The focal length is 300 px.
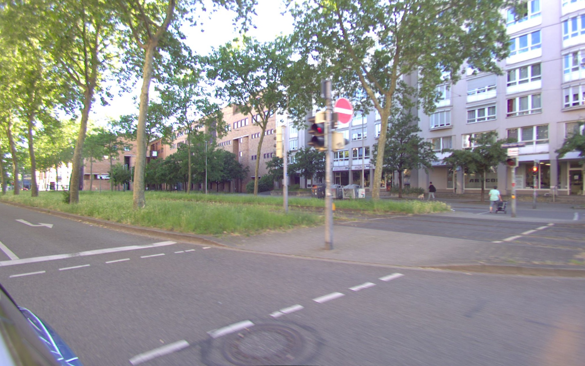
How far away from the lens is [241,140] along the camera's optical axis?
67868 mm

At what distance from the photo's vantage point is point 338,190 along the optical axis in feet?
105

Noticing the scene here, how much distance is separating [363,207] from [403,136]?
56.4 ft

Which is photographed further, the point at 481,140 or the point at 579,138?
the point at 481,140

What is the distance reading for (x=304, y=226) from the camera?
32.1 ft

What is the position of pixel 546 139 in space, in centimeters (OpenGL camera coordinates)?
(2175, 344, -2562)

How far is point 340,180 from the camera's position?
155 ft

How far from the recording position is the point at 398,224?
10.6m

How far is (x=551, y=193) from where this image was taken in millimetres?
27083

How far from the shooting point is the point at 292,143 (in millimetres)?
52603

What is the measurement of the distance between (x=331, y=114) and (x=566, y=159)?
92.3ft

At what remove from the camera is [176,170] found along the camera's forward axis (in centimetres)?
5593

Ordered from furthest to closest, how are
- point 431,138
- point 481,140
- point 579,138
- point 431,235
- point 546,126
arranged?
point 431,138
point 546,126
point 481,140
point 579,138
point 431,235

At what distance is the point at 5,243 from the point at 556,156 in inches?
1349

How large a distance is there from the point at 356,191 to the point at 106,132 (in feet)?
139

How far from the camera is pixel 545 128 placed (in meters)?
25.8

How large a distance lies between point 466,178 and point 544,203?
8.96 meters

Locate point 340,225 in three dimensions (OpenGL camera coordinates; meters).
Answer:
(1.83, -1.46, -10.53)

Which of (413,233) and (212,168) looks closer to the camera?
(413,233)

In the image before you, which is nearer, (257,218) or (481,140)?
(257,218)

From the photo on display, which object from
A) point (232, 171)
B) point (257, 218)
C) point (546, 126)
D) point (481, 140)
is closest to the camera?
point (257, 218)

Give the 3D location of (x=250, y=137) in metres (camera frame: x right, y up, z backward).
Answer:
(-7.85, 9.19, -64.57)

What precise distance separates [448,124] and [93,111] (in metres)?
33.0
